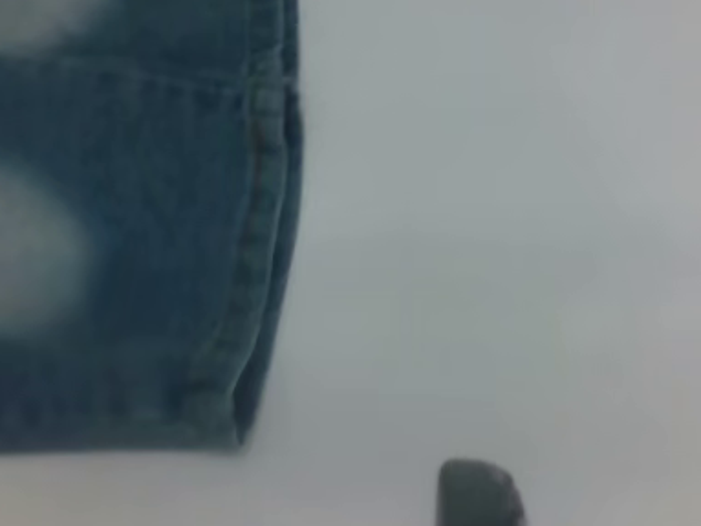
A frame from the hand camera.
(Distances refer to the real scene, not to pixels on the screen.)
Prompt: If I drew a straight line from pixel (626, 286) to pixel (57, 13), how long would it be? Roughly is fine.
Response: Around 309mm

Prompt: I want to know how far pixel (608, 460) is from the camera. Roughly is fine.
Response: Around 434mm

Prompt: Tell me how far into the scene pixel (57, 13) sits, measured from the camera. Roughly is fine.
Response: Around 558mm

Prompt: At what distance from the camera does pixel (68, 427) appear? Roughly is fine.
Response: Around 441mm

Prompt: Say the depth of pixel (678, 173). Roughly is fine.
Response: Around 498mm

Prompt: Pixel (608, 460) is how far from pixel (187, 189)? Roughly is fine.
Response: Around 210mm

